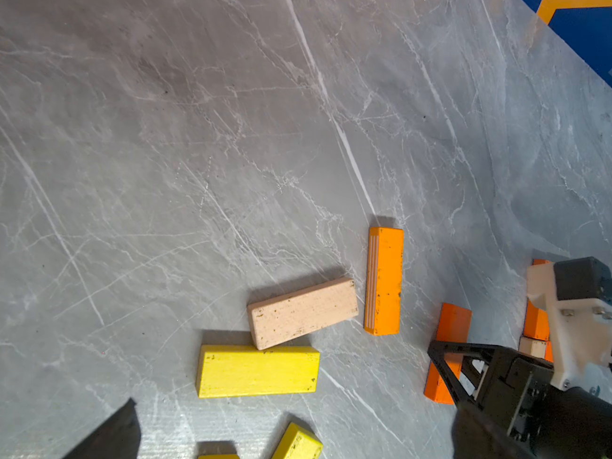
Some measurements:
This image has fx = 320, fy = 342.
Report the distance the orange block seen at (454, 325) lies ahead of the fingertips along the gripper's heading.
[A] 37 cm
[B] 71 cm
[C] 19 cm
[C]

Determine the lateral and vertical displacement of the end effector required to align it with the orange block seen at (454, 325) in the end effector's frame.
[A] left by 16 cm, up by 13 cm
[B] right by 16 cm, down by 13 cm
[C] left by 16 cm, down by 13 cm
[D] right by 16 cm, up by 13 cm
[B]

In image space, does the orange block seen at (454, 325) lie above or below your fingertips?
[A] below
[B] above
[B]

